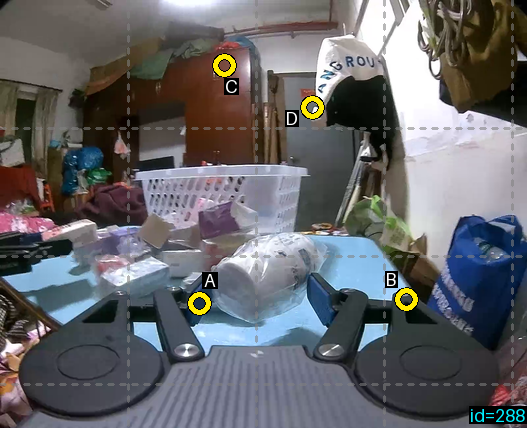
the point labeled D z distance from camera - 2.55 meters.
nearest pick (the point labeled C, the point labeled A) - The point labeled A.
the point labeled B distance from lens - 0.08 meters.
